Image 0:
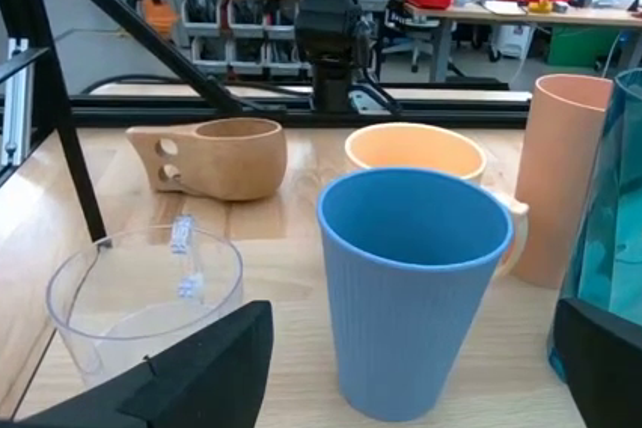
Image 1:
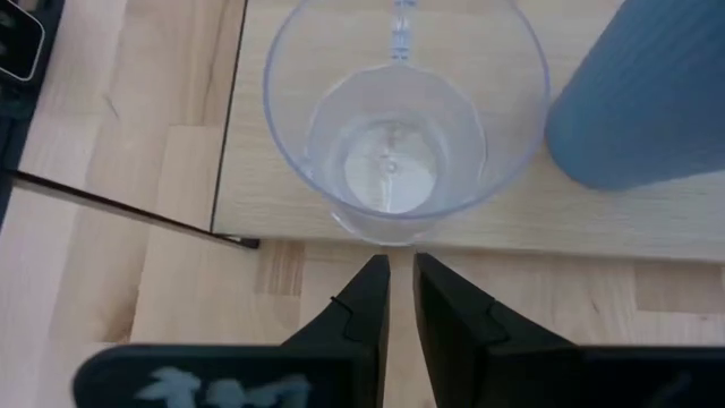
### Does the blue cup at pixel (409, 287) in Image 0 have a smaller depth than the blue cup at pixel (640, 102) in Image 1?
no

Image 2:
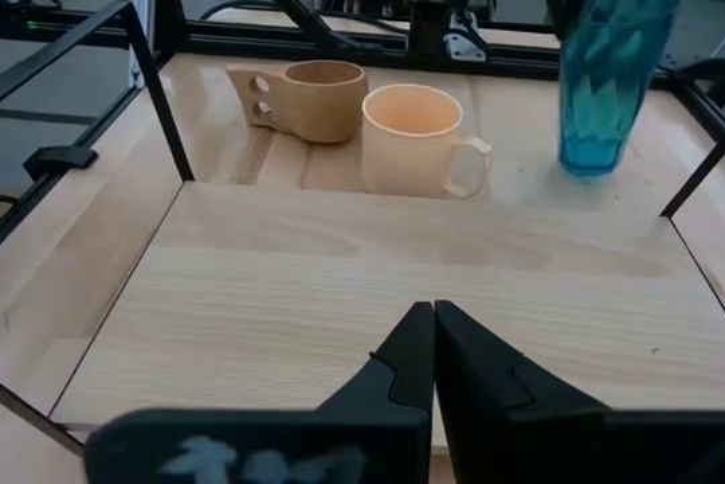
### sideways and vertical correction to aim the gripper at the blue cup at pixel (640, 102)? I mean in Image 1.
right: 2.9 in, up: 1.8 in

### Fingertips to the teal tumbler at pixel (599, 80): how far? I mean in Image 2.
13.7 in

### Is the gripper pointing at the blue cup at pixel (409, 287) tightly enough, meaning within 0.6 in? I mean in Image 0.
no

